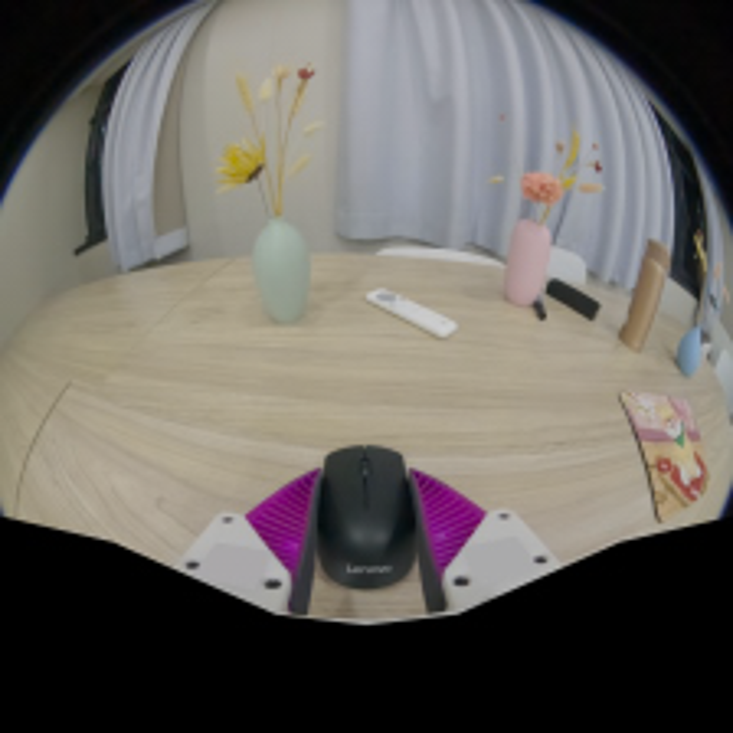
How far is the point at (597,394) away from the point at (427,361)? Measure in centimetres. 22.7
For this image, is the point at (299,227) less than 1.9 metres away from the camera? Yes
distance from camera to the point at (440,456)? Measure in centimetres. 21.4
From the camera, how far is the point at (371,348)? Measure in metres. 0.326
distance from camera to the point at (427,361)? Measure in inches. 12.2
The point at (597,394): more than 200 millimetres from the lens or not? Yes
